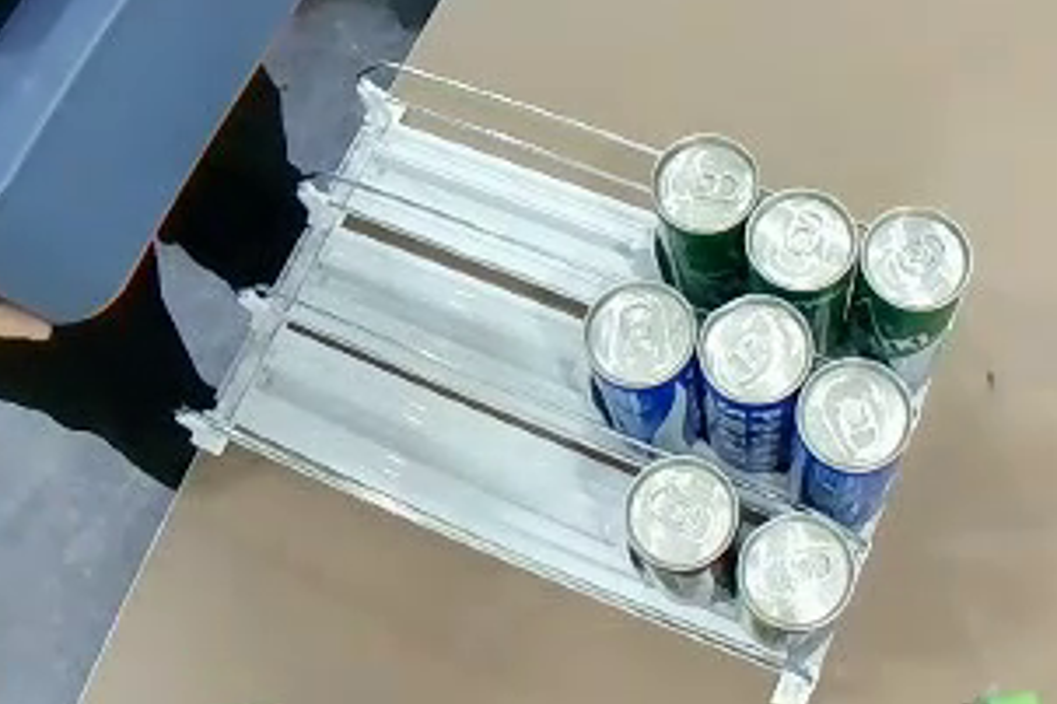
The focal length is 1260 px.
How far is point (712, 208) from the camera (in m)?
0.581
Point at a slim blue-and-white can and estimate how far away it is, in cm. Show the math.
Pixel: (642, 327)
Edges: (590, 369), (695, 363)
Apparent span = √((695 - 590)² + (369 - 363)²) = 105 px
Physical span ≈ 4.7 cm
Distance = focal length × physical span / apparent span = 1260 × 4.7 / 105 = 56.4 cm
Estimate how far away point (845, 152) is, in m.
0.742
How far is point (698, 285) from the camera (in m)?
0.626
